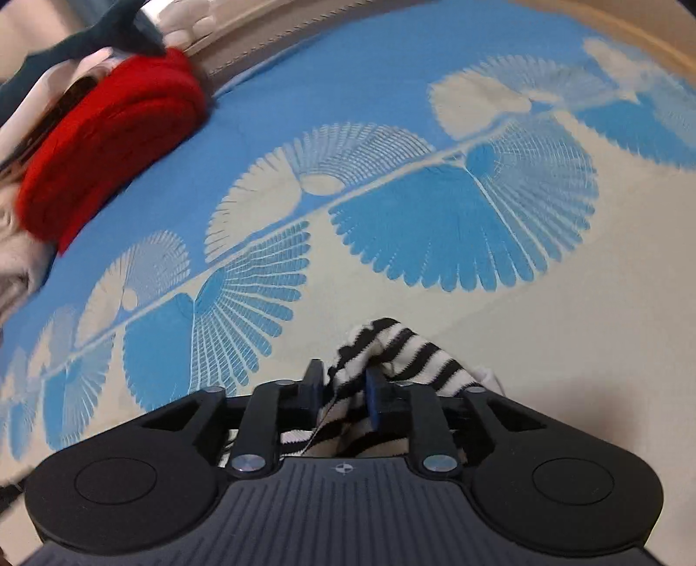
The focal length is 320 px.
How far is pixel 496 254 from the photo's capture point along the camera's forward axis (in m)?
0.219

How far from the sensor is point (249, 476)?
0.177ft

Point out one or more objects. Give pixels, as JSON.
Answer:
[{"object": "striped garment", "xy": [392, 353]}]

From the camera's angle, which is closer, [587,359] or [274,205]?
[587,359]

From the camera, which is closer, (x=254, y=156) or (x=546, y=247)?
(x=546, y=247)

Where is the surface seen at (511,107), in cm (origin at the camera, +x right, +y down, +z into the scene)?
(18.8, -21.1, 29.0)

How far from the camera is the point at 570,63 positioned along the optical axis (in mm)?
297

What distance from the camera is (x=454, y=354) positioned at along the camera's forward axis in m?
0.197

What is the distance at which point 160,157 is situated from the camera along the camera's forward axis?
0.611 meters

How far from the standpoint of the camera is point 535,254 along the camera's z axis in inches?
8.16

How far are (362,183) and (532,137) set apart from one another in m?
0.182

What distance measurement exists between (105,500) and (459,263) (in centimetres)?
23.6

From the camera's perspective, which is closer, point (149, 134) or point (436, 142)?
point (436, 142)

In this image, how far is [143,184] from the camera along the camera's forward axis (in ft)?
1.890

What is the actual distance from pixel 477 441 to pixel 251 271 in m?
0.270

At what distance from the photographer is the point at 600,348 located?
0.524 feet

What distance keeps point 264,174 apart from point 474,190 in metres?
0.257

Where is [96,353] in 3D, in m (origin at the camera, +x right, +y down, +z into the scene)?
(-0.349, 0.084, 0.354)
